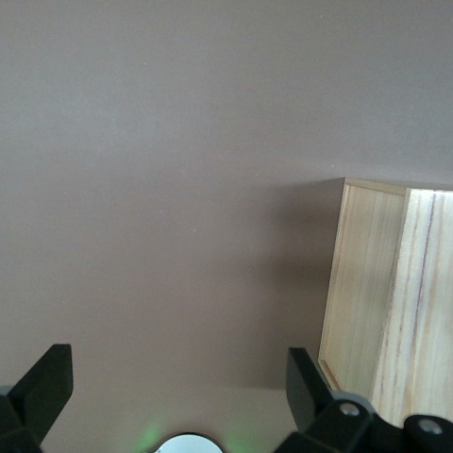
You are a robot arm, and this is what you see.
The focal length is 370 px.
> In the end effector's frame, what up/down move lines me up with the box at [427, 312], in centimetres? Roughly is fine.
down 6 centimeters
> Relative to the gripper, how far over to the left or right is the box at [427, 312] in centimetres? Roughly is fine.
right 28 centimeters
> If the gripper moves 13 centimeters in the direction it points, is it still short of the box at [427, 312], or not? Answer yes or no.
yes
